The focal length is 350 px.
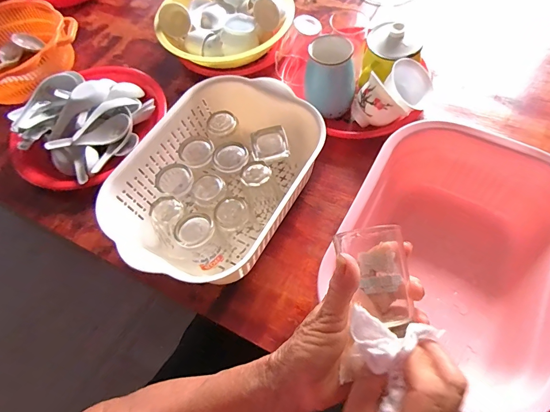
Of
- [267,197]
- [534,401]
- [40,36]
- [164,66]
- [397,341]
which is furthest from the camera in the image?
[40,36]

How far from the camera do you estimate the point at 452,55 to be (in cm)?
63.9

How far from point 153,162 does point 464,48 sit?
59.5 cm

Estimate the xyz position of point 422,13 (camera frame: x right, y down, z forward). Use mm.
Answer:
(304, -398, 709)

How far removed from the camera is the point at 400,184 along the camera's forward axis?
1.566 feet

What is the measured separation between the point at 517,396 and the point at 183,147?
47.7 centimetres

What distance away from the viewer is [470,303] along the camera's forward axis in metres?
0.432

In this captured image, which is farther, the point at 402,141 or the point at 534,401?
the point at 402,141

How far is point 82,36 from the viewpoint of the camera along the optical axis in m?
0.793

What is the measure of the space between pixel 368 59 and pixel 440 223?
0.948 ft

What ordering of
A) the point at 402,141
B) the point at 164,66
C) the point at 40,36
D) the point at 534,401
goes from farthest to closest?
1. the point at 40,36
2. the point at 164,66
3. the point at 402,141
4. the point at 534,401

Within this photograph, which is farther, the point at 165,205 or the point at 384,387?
the point at 165,205

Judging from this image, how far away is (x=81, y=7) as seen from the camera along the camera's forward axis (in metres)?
0.839

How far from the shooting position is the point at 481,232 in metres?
0.466

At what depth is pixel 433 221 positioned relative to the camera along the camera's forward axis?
1.605 ft

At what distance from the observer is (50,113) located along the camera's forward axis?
59.3 centimetres

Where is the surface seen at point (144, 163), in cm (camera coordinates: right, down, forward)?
(-17.9, -5.9, 50.1)

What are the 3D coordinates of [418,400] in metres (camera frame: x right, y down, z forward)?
(0.090, 0.121, 0.216)

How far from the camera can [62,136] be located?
0.581 m

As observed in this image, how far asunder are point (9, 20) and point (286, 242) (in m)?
0.743

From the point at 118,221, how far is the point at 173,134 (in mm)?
146

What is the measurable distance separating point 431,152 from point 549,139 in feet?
0.752

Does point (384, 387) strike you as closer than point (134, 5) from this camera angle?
Yes
